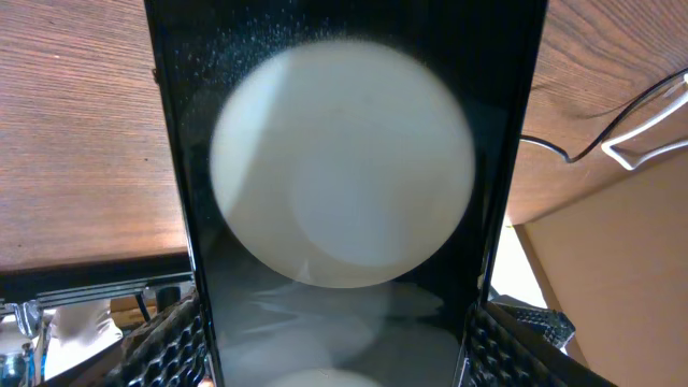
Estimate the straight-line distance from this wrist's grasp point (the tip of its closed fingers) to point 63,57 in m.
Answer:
0.143

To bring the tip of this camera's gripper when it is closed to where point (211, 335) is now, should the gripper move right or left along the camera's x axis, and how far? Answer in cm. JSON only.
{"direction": "left", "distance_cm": 3.4}

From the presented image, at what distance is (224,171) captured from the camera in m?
0.073

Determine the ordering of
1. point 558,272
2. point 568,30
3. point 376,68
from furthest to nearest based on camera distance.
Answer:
point 558,272 > point 568,30 > point 376,68

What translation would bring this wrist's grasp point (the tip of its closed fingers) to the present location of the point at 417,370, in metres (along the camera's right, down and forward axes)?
(0.021, 0.015, 0.001)

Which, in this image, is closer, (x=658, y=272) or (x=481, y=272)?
(x=481, y=272)

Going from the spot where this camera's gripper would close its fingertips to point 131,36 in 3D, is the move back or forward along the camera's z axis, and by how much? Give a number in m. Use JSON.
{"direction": "forward", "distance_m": 0.038}

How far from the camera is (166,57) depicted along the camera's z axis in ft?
0.215

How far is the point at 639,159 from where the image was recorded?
21.52 inches

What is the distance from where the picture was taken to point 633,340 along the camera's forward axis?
681mm

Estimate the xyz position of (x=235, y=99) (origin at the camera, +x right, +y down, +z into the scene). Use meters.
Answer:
(-0.021, -0.019, 0.068)

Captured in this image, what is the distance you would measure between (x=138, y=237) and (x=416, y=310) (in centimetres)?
28.5

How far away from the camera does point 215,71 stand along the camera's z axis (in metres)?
0.067

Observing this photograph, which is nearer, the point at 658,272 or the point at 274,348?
the point at 274,348

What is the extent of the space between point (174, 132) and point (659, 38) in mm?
323

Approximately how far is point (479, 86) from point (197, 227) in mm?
67

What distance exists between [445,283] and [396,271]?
0.043 ft

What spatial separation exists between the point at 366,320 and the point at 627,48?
0.282 meters

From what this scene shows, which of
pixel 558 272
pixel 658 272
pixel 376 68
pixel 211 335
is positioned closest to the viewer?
pixel 376 68

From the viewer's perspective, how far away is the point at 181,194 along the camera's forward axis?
7.7 cm

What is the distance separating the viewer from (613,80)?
281 millimetres

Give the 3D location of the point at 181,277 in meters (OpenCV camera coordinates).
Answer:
(-0.170, 0.087, 0.360)

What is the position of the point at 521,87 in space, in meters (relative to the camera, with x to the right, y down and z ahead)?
(0.035, -0.021, 0.069)

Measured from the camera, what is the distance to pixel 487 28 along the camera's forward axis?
0.208ft

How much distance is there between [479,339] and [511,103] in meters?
0.060

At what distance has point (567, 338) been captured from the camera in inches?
10.04

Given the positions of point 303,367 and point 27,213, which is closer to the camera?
point 303,367
